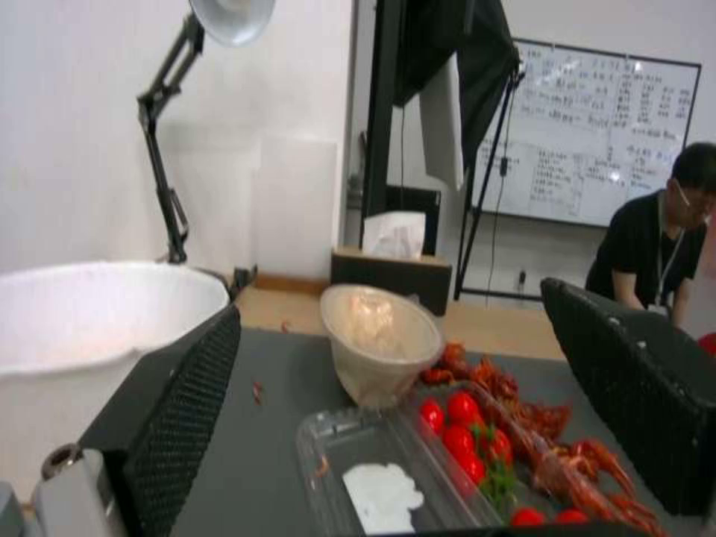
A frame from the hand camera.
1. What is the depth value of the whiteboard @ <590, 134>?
94.1in
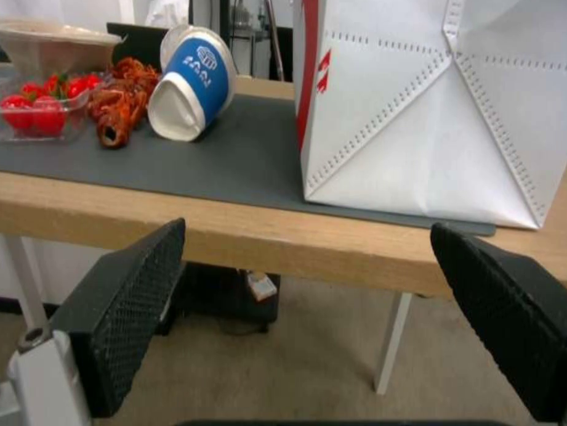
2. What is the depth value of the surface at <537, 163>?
8.9in
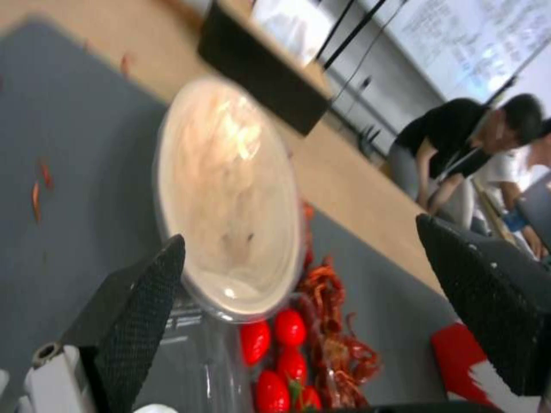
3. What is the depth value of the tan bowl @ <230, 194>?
11.4in
